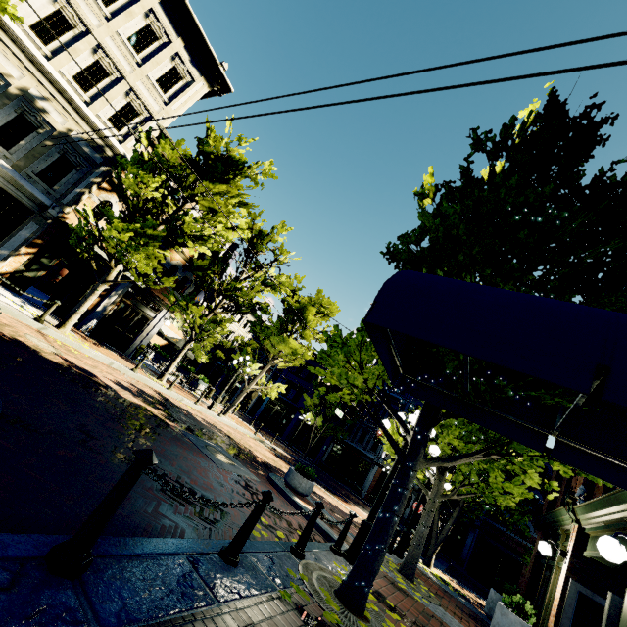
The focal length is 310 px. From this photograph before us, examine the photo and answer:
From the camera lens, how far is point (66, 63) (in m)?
11.9

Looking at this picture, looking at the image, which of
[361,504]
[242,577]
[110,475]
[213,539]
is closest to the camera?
[242,577]

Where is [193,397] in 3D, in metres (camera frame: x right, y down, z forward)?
(-7.23, 5.04, 18.88)

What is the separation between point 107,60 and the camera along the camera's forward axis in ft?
42.3

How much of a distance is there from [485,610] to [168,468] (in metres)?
12.6

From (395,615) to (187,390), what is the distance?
1804 centimetres

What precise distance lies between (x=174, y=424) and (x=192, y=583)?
722 cm

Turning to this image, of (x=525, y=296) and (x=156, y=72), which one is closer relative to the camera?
(x=525, y=296)

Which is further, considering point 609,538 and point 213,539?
point 609,538

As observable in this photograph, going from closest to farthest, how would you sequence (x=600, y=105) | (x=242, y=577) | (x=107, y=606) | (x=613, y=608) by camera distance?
(x=107, y=606) → (x=242, y=577) → (x=613, y=608) → (x=600, y=105)

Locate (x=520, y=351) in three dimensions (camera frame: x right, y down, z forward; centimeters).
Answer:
(176, 32, 267)

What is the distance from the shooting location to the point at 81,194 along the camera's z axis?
13391 millimetres

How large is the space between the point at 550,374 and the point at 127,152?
1750cm

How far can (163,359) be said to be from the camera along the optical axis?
18.4 meters

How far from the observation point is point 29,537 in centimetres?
225

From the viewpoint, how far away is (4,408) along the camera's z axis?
409cm

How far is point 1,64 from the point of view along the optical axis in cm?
1073

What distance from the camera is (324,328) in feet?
70.2

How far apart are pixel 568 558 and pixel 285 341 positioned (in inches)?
578

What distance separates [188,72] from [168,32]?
1524mm

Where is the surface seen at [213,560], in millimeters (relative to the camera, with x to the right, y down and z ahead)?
(-1114, 2743, 3477)

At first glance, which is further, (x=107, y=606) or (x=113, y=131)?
(x=113, y=131)

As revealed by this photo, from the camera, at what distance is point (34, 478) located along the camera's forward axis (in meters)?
3.16
